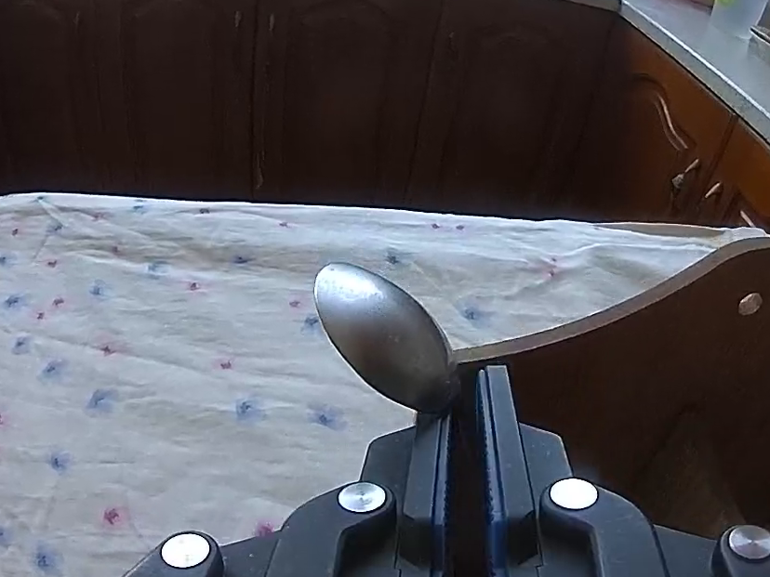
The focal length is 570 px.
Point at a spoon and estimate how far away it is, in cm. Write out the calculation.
Location: (372, 322)
Opposite edges: (354, 369), (420, 303)
Size in pixels = sqrt((420 - 354)**2 + (369 - 303)**2) = 93 px
Physical size ~ 1.7 cm
Depth = focal length * physical size / size in pixels = 570 * 1.7 / 93 = 10.4 cm
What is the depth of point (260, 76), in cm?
102.5
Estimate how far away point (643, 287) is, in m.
0.370
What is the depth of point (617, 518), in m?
0.073
